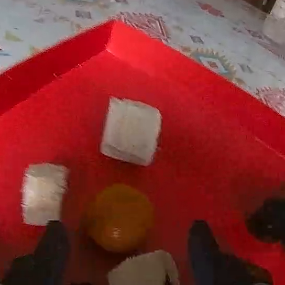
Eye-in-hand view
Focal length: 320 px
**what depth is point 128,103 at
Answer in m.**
~0.185 metres

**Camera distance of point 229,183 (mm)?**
~217 millimetres

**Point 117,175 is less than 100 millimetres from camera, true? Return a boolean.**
false

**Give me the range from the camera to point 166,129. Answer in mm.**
~233 millimetres

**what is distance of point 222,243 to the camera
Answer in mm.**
~180 millimetres

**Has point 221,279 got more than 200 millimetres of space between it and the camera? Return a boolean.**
false

